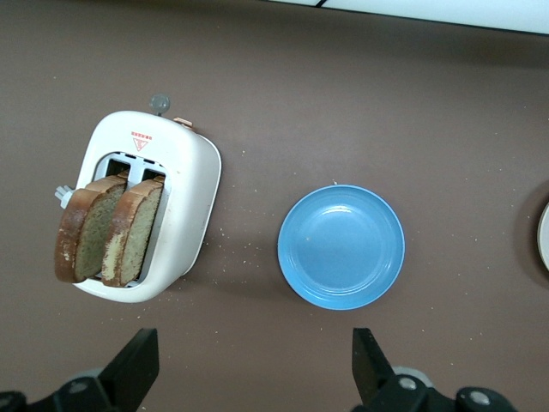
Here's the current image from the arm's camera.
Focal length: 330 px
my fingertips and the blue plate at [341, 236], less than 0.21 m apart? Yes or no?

no

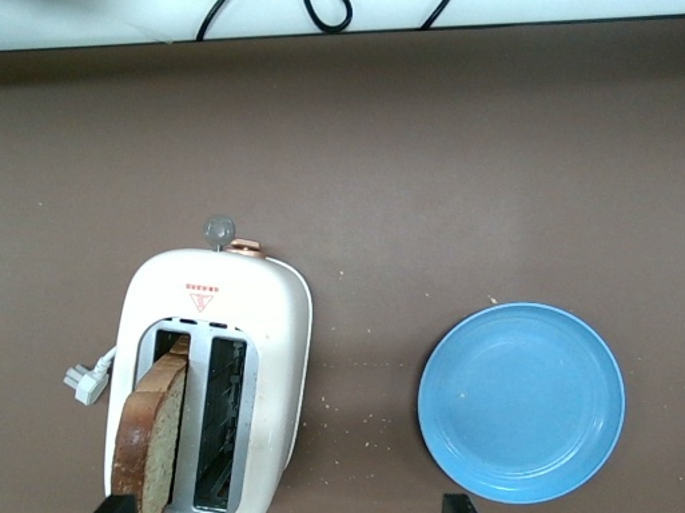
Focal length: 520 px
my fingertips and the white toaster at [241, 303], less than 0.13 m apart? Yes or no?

no

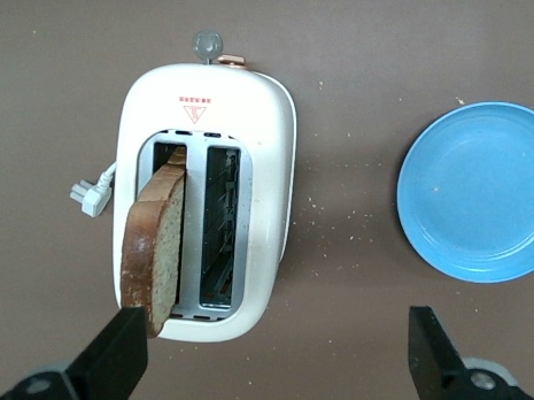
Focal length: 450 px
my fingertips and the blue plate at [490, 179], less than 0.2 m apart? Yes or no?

no

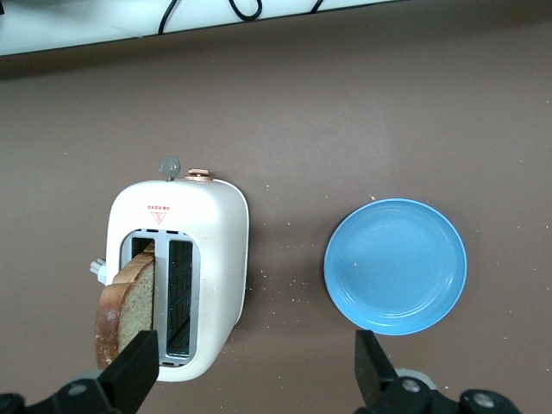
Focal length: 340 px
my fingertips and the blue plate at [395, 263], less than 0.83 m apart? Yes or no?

yes

